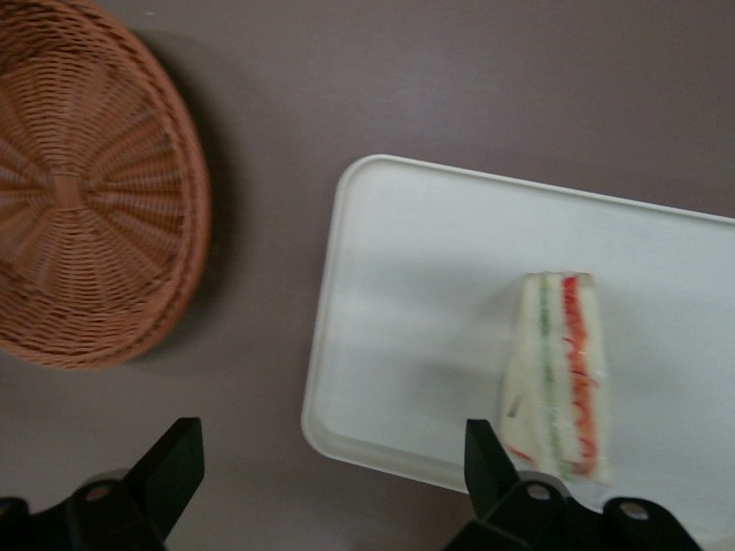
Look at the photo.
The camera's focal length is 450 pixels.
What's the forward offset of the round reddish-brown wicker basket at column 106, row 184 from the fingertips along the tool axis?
23.0 centimetres
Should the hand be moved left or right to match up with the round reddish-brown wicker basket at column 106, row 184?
left
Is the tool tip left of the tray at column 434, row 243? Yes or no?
yes
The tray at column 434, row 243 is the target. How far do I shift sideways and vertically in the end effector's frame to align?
right 6.3 centimetres, up 5.0 centimetres
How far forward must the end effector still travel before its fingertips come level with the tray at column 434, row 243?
19.4 centimetres
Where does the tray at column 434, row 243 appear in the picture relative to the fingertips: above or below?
above
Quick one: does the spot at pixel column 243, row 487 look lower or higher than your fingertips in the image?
lower
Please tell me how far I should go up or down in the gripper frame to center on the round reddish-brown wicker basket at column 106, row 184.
up 9.8 centimetres
